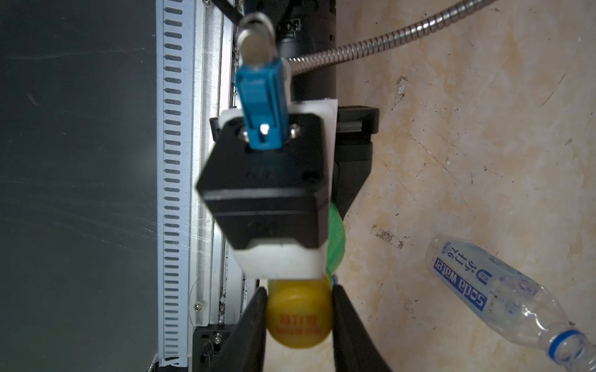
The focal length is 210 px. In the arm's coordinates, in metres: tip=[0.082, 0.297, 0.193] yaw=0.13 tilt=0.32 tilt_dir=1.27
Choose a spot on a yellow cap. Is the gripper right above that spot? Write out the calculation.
Yellow cap: pixel (299, 301)
Where the gripper would land: (301, 301)
Gap right in the image ≈ -0.003 m
Gap up in the image ≈ 0.009 m
Image right, in the arm's axes = (cos(yaw), sin(yaw)) = (cos(0.13), sin(0.13)) = (0.992, 0.130)
Image up, in the arm's axes = (-sin(yaw), cos(yaw)) = (-0.130, 0.992)
Move = gap right × image right + gap up × image up = -0.003 × (0.992, 0.130) + 0.009 × (-0.130, 0.992) = (-0.004, 0.009) m
Goal = tip + move = (0.082, 0.297) + (-0.004, 0.009) = (0.078, 0.306) m
Distance to move = √((-0.004)² + 0.009²) = 0.010 m
Lined up (within 0.02 m)? 0.010 < 0.02, so yes
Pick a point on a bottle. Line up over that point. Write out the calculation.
Bottle: pixel (516, 306)
Where the gripper would land: (301, 301)
Gap right in the image ≈ 0.217 m
Gap up in the image ≈ -0.076 m
Image right, in the arm's axes = (cos(yaw), sin(yaw)) = (cos(0.13), sin(0.13)) = (0.992, 0.130)
Image up, in the arm's axes = (-sin(yaw), cos(yaw)) = (-0.130, 0.992)
Move = gap right × image right + gap up × image up = 0.217 × (0.992, 0.130) + (-0.076) × (-0.130, 0.992) = (0.225, -0.047) m
Goal = tip + move = (0.082, 0.297) + (0.225, -0.047) = (0.307, 0.250) m
Distance to move = √(0.225² + (-0.047)²) = 0.230 m
Lined up to begin with (within 0.02 m)? 0.230 ≥ 0.02, so no
